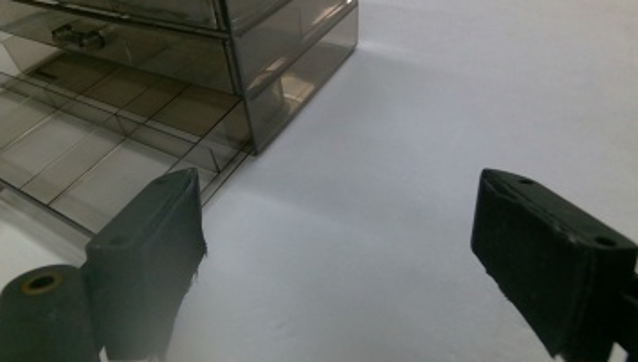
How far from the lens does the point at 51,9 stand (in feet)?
0.720

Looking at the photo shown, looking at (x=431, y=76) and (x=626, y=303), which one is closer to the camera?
(x=626, y=303)

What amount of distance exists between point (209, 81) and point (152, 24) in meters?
0.039

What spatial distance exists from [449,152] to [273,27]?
0.360 ft

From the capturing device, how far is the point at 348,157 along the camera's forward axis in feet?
0.683

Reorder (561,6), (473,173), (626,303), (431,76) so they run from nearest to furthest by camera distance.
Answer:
1. (626,303)
2. (473,173)
3. (431,76)
4. (561,6)

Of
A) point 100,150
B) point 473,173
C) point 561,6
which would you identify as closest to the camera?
point 473,173

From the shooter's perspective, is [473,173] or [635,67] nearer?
[473,173]

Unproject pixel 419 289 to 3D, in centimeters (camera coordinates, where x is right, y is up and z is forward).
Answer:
(3.9, -4.2, 15.6)

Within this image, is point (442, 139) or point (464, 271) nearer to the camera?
point (464, 271)

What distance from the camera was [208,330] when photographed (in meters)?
0.149

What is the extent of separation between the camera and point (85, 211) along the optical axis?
0.636ft

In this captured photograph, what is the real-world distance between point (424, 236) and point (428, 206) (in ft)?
0.057

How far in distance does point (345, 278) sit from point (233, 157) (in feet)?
0.298

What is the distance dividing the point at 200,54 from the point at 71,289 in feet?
0.471

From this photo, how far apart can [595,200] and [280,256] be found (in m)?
0.143

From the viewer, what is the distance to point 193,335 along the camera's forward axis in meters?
0.148

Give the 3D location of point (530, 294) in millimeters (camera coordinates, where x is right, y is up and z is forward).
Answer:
(42, -22, 79)

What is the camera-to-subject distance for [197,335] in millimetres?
148

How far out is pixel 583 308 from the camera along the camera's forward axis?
0.223 ft

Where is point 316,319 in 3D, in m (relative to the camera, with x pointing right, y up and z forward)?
(-0.001, -0.052, 0.150)

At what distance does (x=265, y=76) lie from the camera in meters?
0.194

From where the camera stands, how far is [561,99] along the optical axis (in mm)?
229
